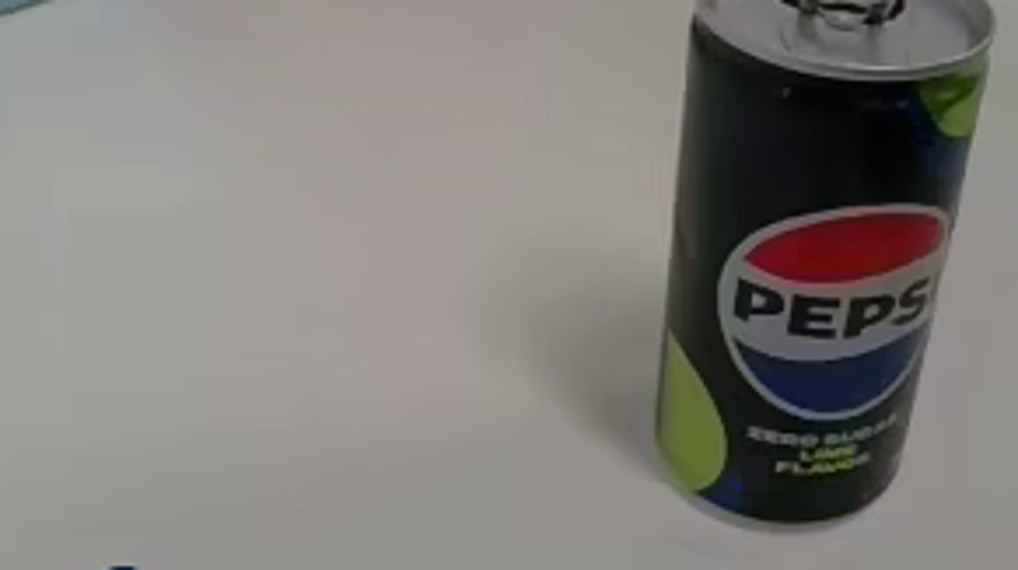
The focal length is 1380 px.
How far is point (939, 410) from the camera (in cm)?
30.8
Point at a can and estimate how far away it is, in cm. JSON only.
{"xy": [827, 138], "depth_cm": 22.5}
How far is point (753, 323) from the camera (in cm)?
24.8
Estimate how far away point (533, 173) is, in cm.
37.9
